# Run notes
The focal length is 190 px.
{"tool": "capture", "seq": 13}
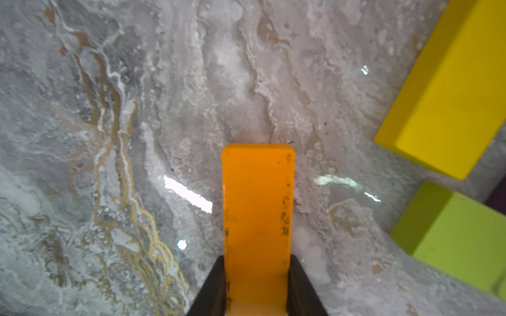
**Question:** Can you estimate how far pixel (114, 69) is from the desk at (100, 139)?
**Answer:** 0.030 m

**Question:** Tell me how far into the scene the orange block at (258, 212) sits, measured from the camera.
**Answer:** 0.076 m

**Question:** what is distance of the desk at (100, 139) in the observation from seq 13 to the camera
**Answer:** 0.089 m

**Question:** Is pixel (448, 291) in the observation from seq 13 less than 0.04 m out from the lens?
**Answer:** No

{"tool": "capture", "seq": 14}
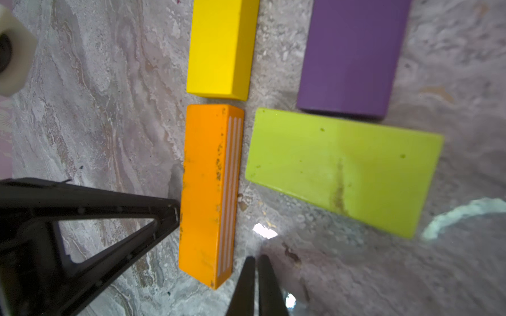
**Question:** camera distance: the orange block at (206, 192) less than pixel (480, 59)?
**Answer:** No

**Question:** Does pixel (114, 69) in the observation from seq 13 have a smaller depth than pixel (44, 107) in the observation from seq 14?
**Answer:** Yes

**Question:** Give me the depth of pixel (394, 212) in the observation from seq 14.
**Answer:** 0.058 m

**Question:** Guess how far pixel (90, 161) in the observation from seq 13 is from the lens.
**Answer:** 0.091 m

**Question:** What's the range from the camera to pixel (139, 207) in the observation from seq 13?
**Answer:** 0.095 m

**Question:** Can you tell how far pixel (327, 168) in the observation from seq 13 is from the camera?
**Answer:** 0.087 m

